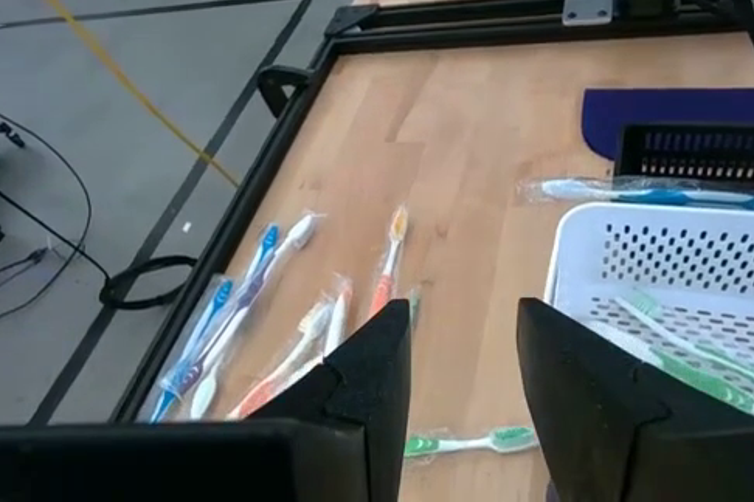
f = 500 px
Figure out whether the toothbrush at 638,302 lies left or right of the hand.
I'm going with right.

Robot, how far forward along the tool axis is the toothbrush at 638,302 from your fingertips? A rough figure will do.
Approx. 22cm.

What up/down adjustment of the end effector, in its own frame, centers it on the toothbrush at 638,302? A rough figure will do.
Move the gripper 11cm down.

